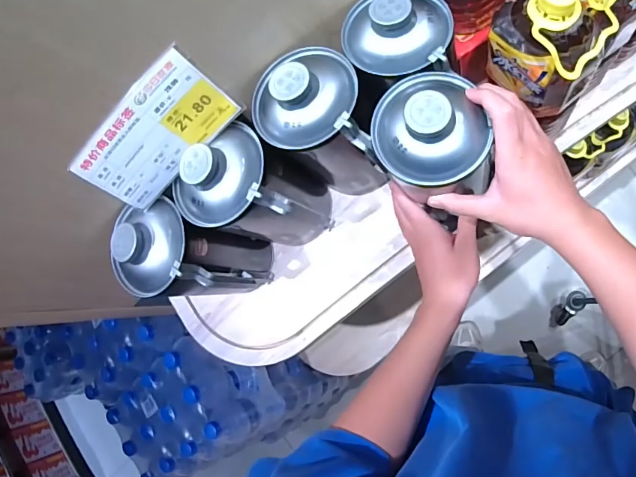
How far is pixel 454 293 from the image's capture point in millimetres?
463

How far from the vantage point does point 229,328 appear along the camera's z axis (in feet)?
2.225

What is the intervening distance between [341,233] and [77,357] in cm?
64.6

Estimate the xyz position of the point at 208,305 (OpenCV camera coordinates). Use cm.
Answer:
(-17.1, 9.6, 68.9)

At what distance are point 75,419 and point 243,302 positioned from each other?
178.6 cm

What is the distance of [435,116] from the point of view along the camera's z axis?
0.349m

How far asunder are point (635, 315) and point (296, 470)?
0.326 metres

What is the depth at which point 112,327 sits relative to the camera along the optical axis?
0.801m

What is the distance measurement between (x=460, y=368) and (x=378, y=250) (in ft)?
0.632

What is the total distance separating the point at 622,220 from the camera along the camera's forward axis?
51.44 inches

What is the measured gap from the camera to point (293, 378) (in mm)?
1004

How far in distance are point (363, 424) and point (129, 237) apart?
0.971 ft

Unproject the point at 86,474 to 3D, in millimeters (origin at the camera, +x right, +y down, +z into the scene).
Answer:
(-1229, 1050, 1861)

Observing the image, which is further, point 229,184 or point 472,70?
point 472,70

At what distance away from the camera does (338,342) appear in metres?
1.037

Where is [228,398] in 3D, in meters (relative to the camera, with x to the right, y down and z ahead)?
(-0.172, 0.276, 0.789)

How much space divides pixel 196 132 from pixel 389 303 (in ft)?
2.180

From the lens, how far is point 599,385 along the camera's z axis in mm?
506

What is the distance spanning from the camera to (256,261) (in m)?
0.660
